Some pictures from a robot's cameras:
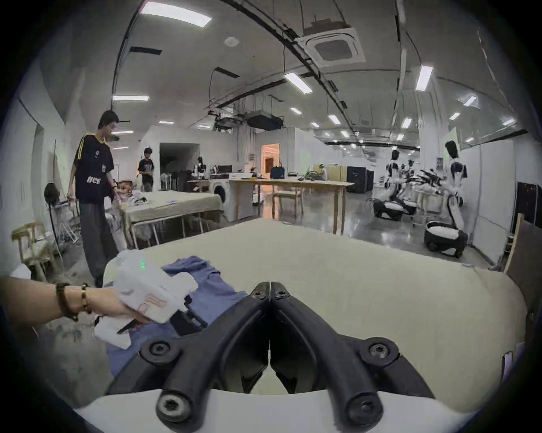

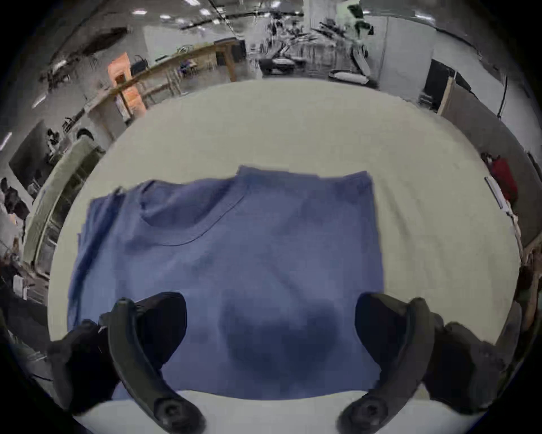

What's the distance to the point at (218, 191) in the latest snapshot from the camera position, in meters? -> 0.20 metres
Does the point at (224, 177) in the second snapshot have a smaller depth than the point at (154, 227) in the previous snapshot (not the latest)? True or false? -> true
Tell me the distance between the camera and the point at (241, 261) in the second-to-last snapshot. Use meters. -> 0.67 metres
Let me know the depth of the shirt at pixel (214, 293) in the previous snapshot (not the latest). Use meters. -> 0.45 metres
